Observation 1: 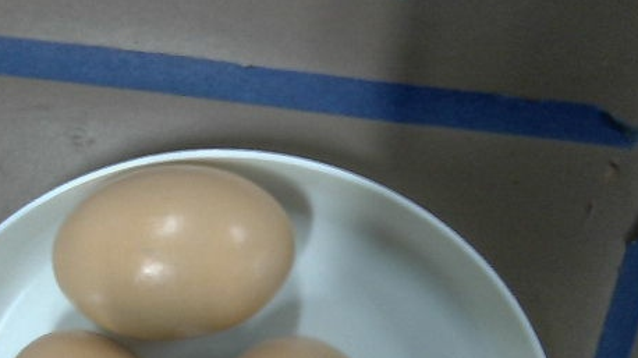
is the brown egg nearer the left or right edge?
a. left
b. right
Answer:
a
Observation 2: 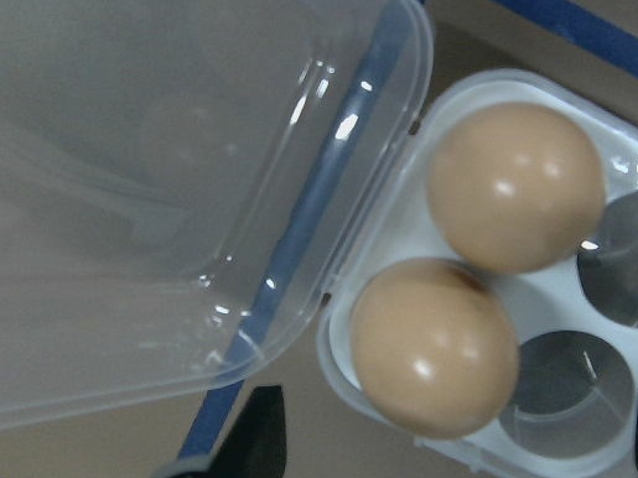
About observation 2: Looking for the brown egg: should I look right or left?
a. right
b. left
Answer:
a
